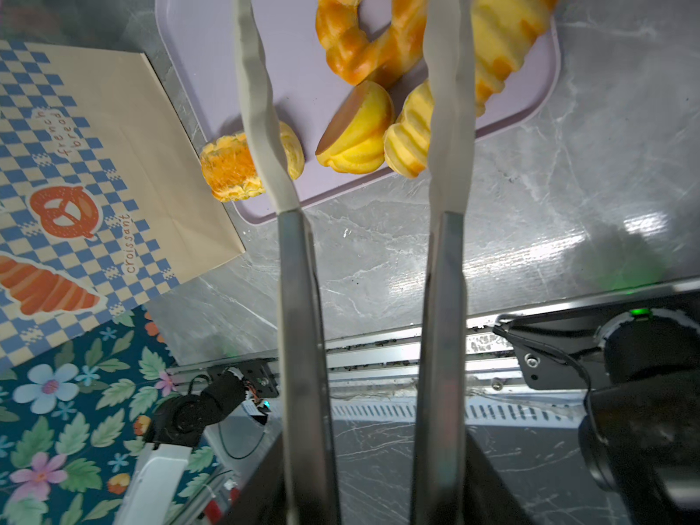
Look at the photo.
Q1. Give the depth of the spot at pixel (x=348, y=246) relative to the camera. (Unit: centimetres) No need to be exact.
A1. about 35 centimetres

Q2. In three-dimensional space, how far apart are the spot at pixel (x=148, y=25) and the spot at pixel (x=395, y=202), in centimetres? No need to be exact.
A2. about 39 centimetres

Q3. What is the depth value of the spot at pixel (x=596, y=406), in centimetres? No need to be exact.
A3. about 18 centimetres

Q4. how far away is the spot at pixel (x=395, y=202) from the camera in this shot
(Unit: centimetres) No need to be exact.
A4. about 30 centimetres

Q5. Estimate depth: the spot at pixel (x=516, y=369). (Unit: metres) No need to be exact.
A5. about 0.28 metres

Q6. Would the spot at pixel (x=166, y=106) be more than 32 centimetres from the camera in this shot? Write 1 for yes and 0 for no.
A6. 1

